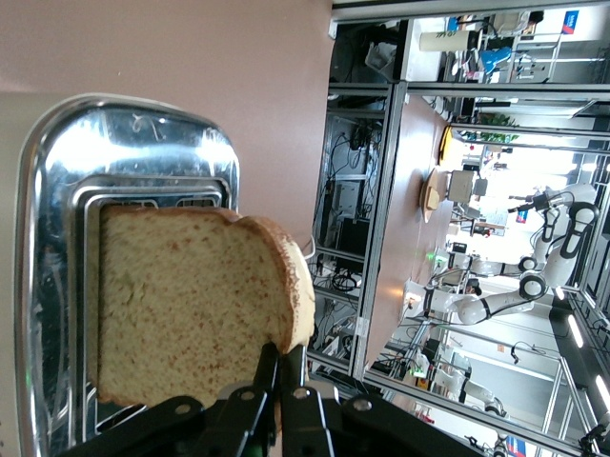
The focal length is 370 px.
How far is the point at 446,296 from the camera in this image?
6.432ft

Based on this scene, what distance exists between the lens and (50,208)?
0.167m

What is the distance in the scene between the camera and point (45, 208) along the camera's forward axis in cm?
16.5

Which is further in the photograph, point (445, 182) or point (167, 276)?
point (445, 182)

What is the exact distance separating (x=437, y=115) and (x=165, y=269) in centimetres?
198.4

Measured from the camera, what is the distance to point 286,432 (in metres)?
0.092

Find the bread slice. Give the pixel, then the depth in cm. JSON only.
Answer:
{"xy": [192, 305], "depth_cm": 16.8}

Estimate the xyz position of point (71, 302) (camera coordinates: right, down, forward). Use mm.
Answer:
(-119, 36, 184)

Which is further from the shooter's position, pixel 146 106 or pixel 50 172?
pixel 146 106

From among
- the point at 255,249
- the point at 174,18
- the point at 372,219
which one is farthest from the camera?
the point at 372,219

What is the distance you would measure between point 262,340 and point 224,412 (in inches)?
1.83

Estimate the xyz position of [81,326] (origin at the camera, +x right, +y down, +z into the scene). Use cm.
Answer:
(-11.8, 5.0, 19.1)

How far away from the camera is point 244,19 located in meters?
0.512

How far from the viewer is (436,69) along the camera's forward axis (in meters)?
1.672

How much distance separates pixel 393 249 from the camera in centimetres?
157.9

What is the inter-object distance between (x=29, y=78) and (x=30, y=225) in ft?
0.696

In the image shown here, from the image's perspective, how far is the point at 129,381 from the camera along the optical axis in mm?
191

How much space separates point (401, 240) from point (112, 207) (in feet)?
5.243
